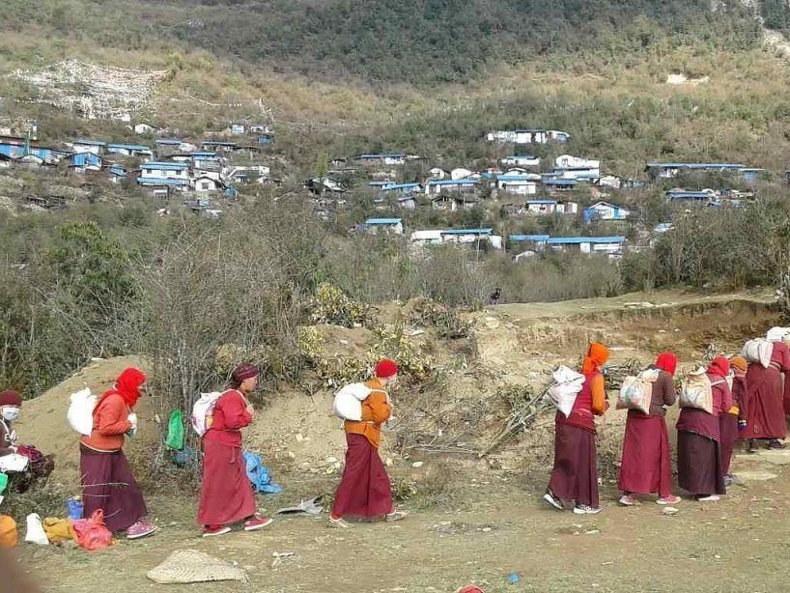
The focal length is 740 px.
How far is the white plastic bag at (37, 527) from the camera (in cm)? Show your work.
Edge pixels: (36, 513), (36, 544)
Real size ≈ 23.2 cm
Size in pixels = 544 - 513 = 31 px
Distance = focal length · real size / size in pixels = 740 · 23.2 / 31 = 553.8 cm
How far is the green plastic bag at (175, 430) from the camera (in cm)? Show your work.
Edge pixels: (179, 410), (173, 450)
Real size ≈ 39.8 cm
Size in pixels = √((179 - 173)² + (450 - 410)²) = 40 px
Distance = focal length · real size / size in pixels = 740 · 39.8 / 40 = 736.3 cm
